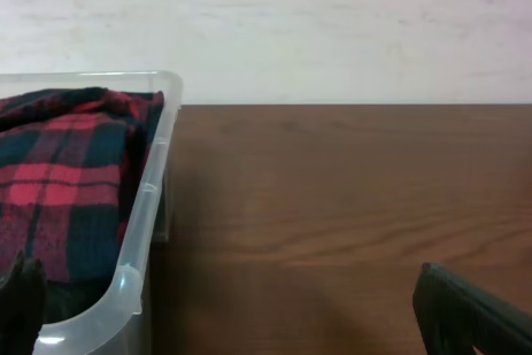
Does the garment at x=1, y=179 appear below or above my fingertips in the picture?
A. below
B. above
B
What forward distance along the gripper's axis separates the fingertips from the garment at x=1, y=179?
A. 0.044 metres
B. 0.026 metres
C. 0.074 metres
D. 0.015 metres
C
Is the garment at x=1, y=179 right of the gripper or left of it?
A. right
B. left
B
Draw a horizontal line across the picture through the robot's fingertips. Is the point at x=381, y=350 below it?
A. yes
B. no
A
